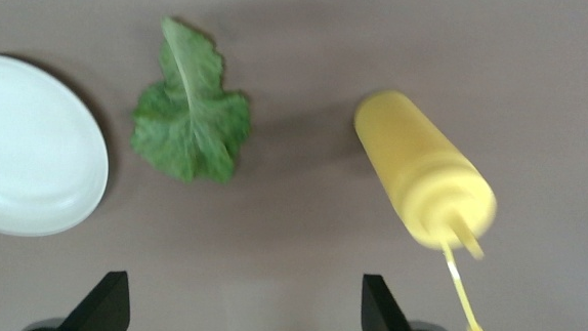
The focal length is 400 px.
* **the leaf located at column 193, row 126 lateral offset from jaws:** left 6.9 centimetres
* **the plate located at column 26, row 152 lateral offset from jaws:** left 25.0 centimetres
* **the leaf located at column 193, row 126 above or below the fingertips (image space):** above
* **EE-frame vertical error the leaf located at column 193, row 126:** up 4.5 centimetres
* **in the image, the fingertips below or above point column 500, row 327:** above
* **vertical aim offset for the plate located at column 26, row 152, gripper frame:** up 1.7 centimetres
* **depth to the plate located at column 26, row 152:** 41.4 centimetres
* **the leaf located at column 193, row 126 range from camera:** 39.4 centimetres
